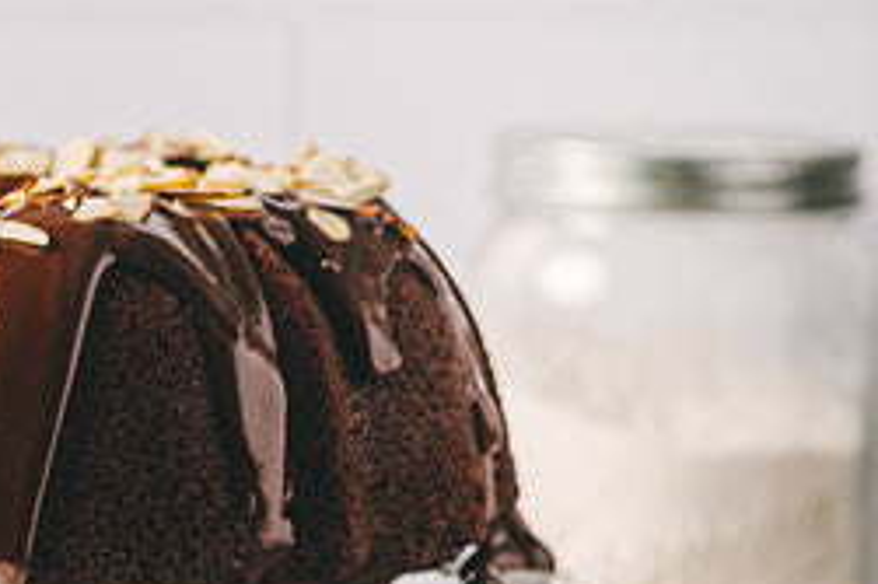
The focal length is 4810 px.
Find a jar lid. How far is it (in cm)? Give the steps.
Position in the image: (676, 169)
Edges: (501, 166), (858, 173)
Size in pixels = √((858 - 501)² + (173 - 166)²) = 357 px
Real size ≈ 9.9 cm
Depth = focal length × real size / size in pixels = 4810 × 9.9 / 357 = 133.4 cm
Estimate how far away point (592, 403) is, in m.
1.34
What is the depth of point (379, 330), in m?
1.00
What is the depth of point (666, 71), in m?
1.47
